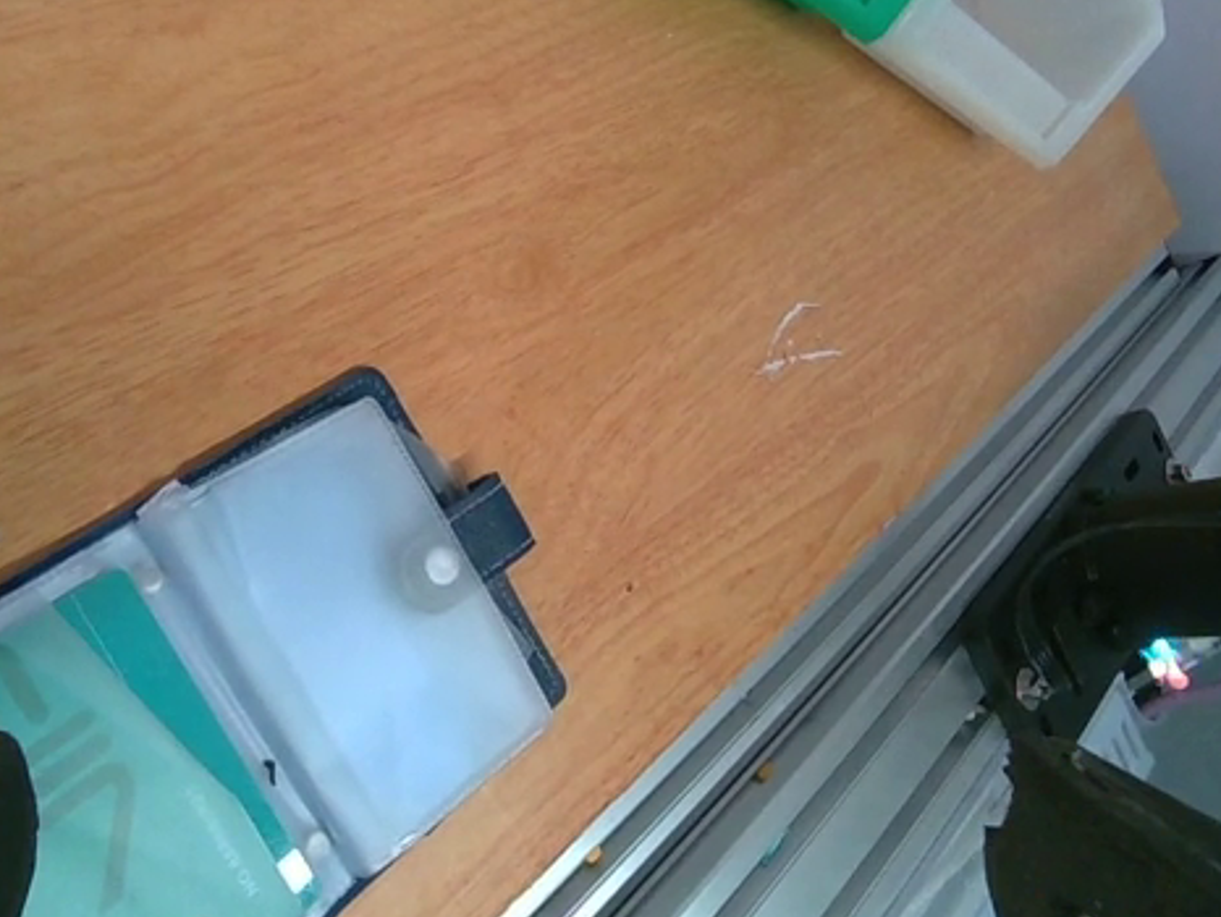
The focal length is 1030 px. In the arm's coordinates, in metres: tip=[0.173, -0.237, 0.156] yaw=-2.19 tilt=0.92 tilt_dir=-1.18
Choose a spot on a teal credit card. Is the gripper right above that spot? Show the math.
Teal credit card: pixel (171, 876)
Going straight down, the gripper lands at: (114, 754)
Gap right in the picture ≈ 0.014 m
Gap up in the picture ≈ -0.023 m
Picture right, in the arm's axes = (cos(yaw), sin(yaw)) = (cos(-2.19), sin(-2.19)) = (-0.580, -0.814)
Picture up, in the arm's axes = (-sin(yaw), cos(yaw)) = (0.814, -0.580)
Move = gap right × picture right + gap up × picture up = 0.014 × (-0.580, -0.814) + (-0.023) × (0.814, -0.580) = (-0.027, 0.002) m
New position = tip + move = (0.173, -0.237) + (-0.027, 0.002) = (0.146, -0.235) m
Distance to move = √((-0.027)² + 0.002²) = 0.027 m
Lined up (within 0.02 m)? 0.027 ≥ 0.02, so no
